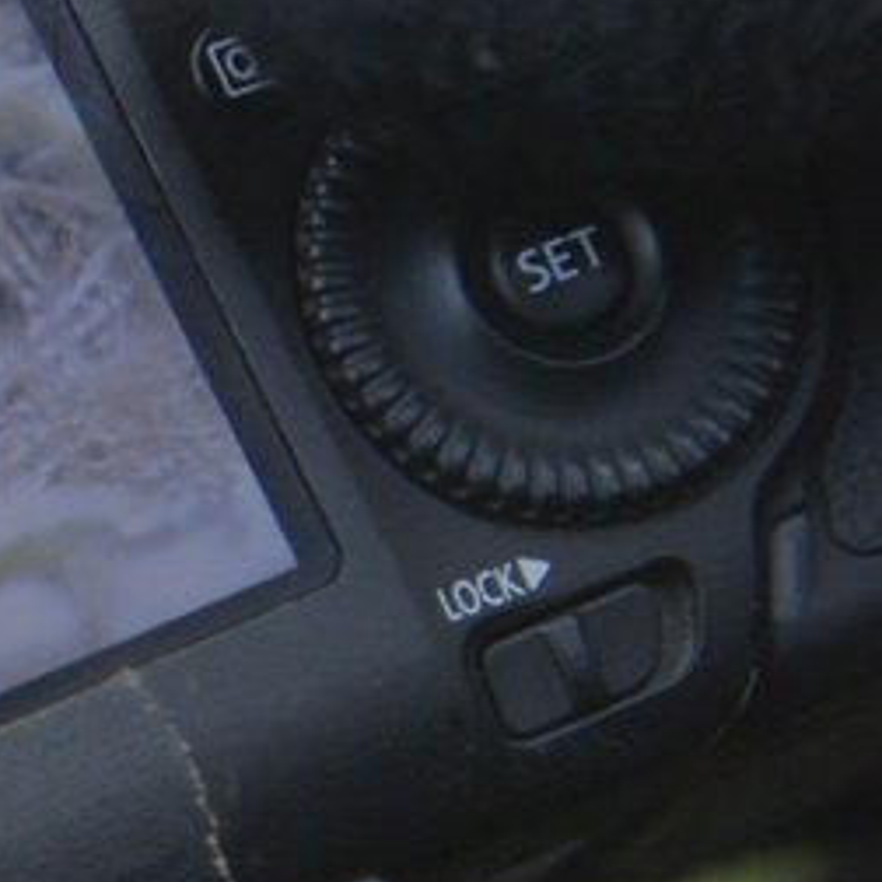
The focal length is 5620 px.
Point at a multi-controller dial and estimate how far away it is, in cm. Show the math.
Pixel: (544, 330)
Opposite edges: (302, 274), (782, 386)
Size in the image = √((782 − 302)² + (386 − 274)²) = 493 px
Real size ≈ 3.0 cm
Depth = focal length × real size / size in the image = 5620 × 3.0 / 493 = 34.2 cm
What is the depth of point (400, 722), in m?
0.338
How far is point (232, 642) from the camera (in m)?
0.336
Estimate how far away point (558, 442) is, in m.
0.343
